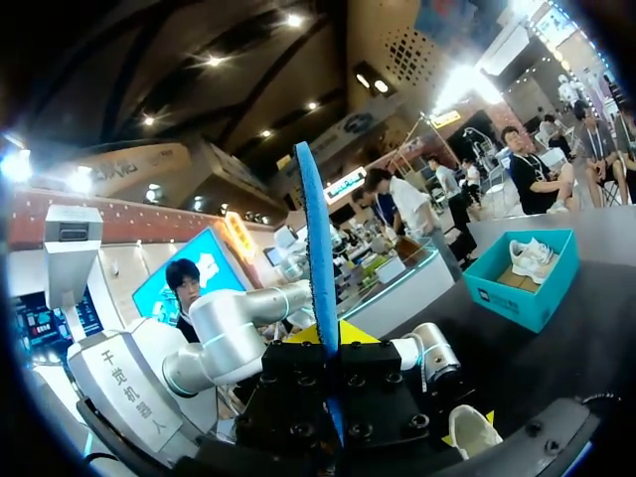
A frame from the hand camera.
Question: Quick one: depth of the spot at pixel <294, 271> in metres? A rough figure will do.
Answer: Approximately 1.4 meters.

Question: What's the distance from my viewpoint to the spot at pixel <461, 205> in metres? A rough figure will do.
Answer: Approximately 2.0 meters.

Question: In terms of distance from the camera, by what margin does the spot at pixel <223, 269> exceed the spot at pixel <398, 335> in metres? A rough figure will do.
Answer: Approximately 0.5 meters.

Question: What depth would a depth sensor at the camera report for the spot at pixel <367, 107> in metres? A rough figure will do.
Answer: Approximately 5.6 meters.

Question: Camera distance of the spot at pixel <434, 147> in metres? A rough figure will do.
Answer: Approximately 5.3 meters.

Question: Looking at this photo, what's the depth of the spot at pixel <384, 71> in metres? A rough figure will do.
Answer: Approximately 4.6 meters.

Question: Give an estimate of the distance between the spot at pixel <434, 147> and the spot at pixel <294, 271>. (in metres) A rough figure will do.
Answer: Approximately 6.0 meters.

